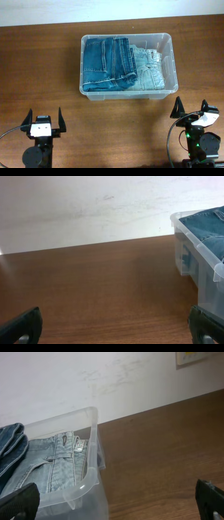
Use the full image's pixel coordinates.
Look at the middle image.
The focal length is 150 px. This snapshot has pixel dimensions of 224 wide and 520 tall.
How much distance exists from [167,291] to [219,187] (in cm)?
44.2

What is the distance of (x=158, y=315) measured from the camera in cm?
28.7

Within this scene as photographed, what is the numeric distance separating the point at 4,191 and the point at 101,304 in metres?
0.555

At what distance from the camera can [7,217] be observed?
0.606 m

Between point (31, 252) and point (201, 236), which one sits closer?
point (201, 236)

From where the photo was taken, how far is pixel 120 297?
13.65 inches

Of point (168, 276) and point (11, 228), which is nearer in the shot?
point (168, 276)

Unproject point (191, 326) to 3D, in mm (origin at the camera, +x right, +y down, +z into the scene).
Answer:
(49, 41, 91)

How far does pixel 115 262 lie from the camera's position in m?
0.483

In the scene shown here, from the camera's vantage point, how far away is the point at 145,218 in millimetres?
577

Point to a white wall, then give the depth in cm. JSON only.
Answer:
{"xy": [83, 208], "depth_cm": 57.2}

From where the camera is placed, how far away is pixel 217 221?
0.299 m

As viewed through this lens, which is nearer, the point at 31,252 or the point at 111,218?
the point at 111,218

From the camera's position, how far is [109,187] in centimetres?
53.0

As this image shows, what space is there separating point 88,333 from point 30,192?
53.3 cm

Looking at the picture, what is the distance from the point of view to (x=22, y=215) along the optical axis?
598 millimetres

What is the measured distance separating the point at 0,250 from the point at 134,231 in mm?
593

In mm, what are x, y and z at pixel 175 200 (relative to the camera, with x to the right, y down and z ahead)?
(229, -215, 539)
